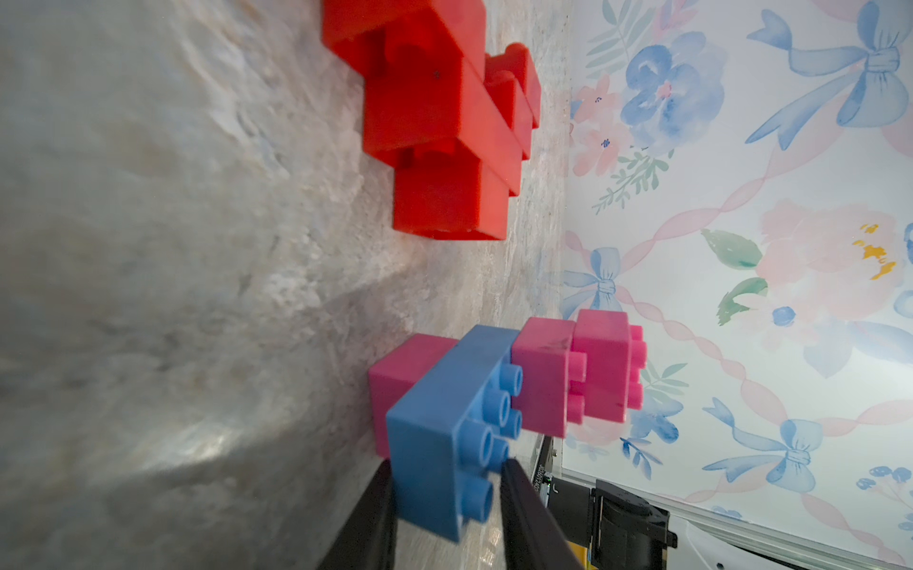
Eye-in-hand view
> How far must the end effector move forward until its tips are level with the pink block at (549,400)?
1.9 cm
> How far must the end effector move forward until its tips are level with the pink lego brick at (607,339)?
2.9 cm
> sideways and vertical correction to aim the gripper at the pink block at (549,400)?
Right 3.4 cm, up 0.8 cm
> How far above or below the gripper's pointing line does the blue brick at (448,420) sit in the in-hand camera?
Up 2.9 cm
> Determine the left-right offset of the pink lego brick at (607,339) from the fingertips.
Right 5.4 cm
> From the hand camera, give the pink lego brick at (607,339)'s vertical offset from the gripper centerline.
Up 2.4 cm
